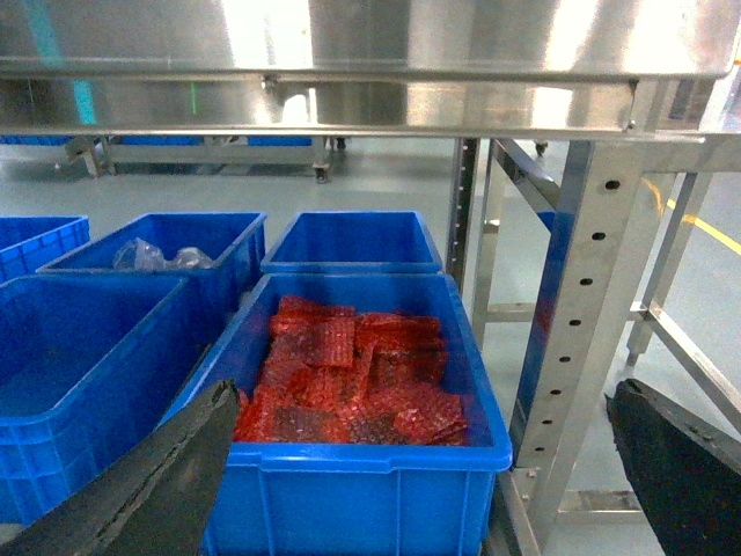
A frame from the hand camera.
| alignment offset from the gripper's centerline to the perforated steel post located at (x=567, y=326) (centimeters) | right 18.2, then down 20.8 |
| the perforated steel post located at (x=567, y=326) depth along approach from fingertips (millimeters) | 324 |
